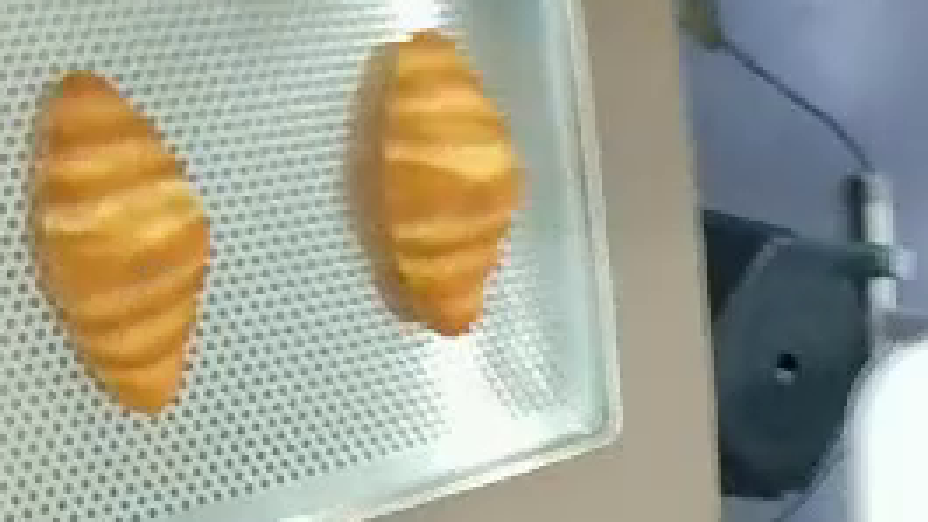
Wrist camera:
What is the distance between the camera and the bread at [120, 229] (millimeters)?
Around 508 mm.
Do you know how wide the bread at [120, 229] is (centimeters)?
Around 7.2 cm.
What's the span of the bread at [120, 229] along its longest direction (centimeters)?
Around 12.9 cm.
